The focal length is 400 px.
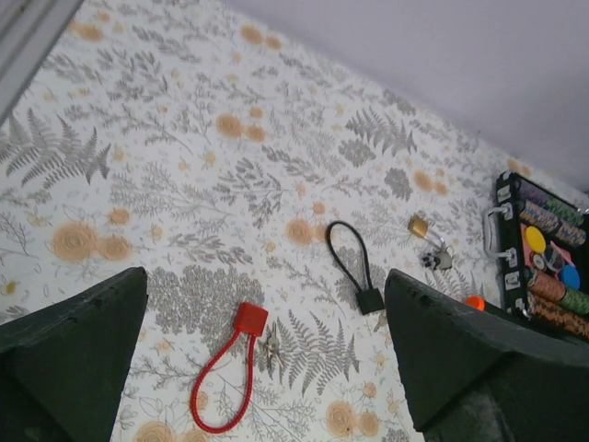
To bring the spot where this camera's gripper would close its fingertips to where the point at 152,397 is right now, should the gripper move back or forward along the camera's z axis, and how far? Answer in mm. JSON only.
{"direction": "forward", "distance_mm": 236}

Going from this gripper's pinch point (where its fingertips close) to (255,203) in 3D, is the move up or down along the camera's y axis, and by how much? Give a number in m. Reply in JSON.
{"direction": "up", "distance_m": 0.043}

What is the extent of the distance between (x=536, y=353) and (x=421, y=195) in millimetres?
650

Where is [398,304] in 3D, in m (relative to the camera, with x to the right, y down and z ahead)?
(0.034, 0.027, 0.132)

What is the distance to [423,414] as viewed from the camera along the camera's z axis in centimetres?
11.2

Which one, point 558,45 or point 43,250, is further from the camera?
point 558,45

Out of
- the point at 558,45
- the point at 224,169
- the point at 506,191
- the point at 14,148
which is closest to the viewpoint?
the point at 14,148

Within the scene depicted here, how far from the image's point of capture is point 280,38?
69.4 centimetres

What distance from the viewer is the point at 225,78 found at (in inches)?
23.52

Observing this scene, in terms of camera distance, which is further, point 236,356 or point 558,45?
point 558,45

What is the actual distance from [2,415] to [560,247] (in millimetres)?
929

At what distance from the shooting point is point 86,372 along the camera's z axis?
0.096 m

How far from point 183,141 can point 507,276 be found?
57.1 centimetres

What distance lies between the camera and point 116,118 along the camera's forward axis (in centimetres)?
48.6

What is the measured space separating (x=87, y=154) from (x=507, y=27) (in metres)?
0.663

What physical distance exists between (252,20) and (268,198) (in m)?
0.343

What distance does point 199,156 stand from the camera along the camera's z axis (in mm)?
521

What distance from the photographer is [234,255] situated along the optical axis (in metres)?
0.488

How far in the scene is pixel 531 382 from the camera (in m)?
0.067

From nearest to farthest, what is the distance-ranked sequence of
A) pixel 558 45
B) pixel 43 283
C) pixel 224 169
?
pixel 43 283 < pixel 224 169 < pixel 558 45

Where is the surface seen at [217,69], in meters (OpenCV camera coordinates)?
(-0.118, -0.231, 0.597)

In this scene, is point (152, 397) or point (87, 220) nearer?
point (152, 397)

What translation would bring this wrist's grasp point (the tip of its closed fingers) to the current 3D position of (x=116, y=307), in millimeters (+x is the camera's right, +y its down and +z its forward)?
(-41, 5, -35)

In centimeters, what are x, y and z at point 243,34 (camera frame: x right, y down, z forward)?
(-8.6, -31.1, 65.5)

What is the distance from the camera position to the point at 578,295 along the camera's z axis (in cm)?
71.5

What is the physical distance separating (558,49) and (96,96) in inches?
28.54

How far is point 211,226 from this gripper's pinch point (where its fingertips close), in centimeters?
35.4
